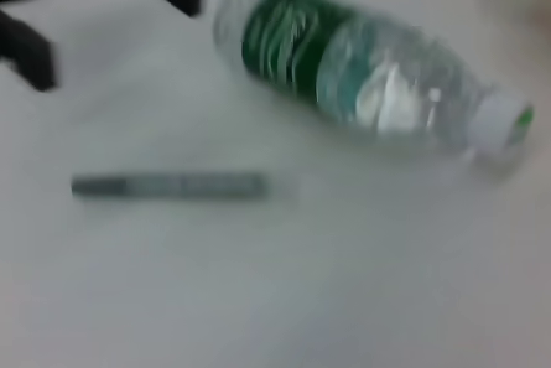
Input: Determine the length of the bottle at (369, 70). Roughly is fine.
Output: 181 millimetres
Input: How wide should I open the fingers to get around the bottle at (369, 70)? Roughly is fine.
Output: 57 millimetres
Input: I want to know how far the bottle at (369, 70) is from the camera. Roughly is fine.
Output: 366 millimetres
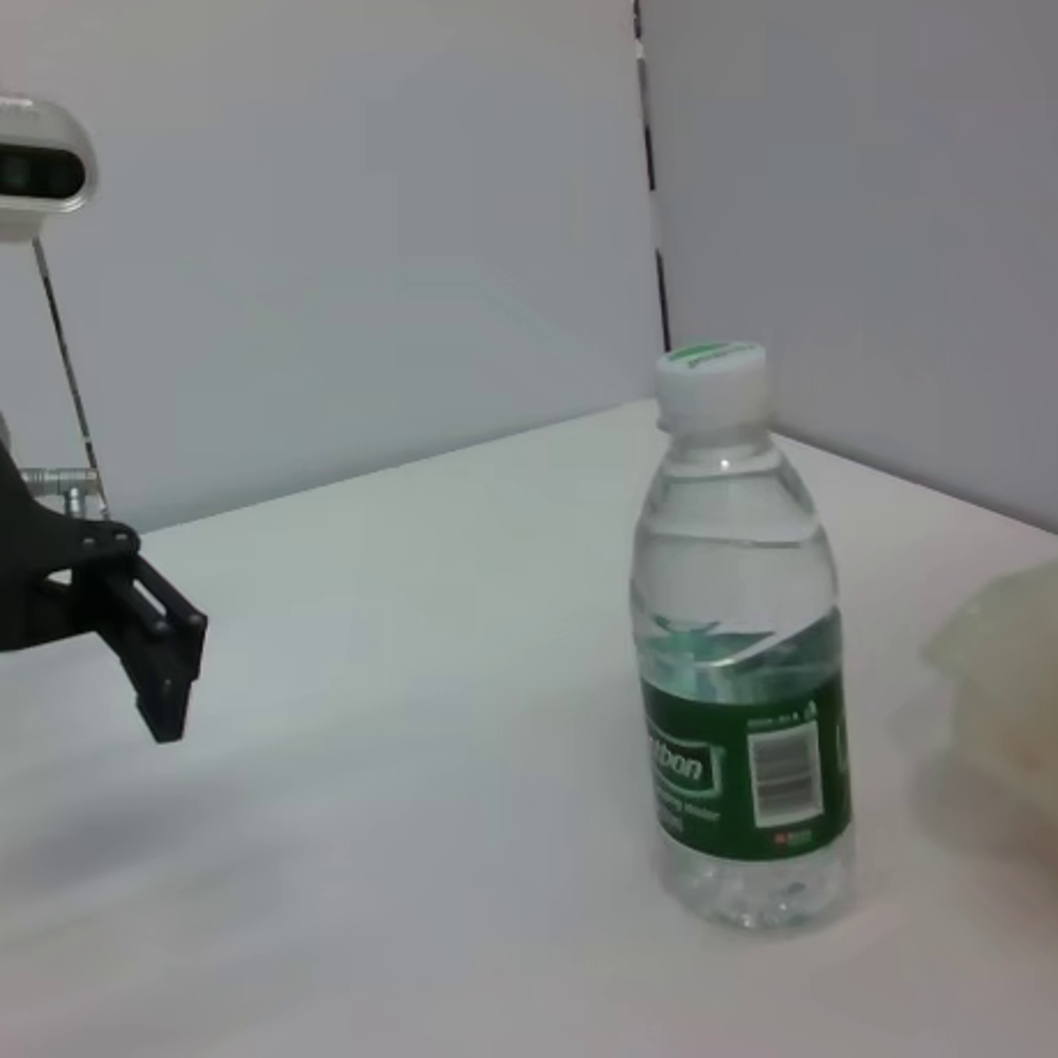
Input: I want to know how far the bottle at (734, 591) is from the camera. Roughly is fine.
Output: 398 millimetres
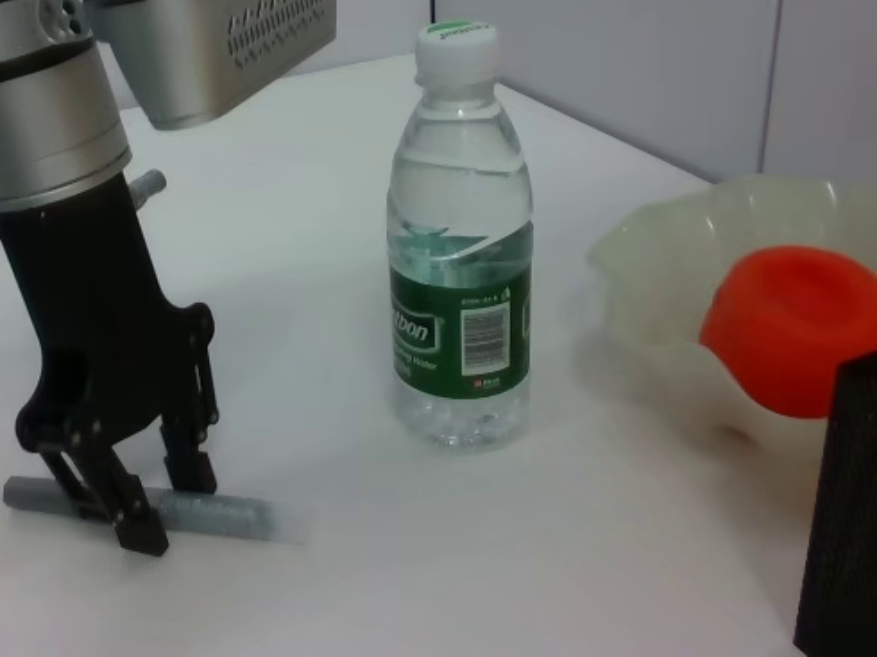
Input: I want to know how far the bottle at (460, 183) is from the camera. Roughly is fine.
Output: 419 millimetres
